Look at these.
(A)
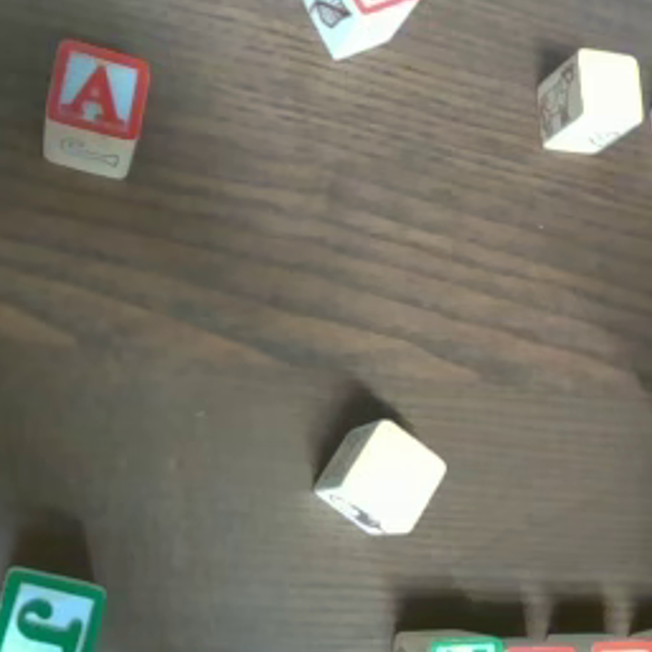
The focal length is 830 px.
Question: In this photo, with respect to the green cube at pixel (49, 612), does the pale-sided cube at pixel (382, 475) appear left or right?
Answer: Right.

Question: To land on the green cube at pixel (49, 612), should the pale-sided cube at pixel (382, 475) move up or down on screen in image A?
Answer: Down.

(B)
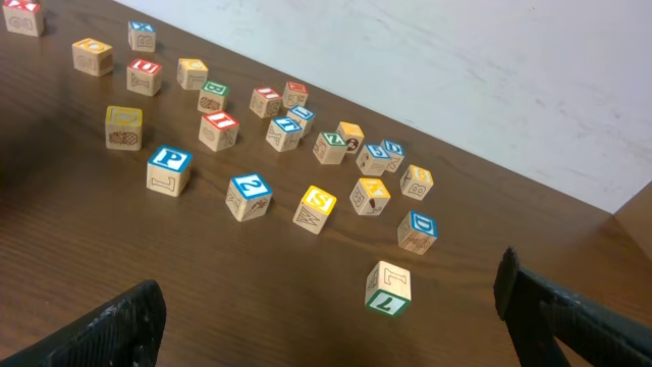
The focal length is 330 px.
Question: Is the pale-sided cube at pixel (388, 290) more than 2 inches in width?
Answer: No.

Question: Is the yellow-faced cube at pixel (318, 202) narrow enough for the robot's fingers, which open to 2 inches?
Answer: Yes.

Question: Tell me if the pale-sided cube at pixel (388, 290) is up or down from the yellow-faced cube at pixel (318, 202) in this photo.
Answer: Down.

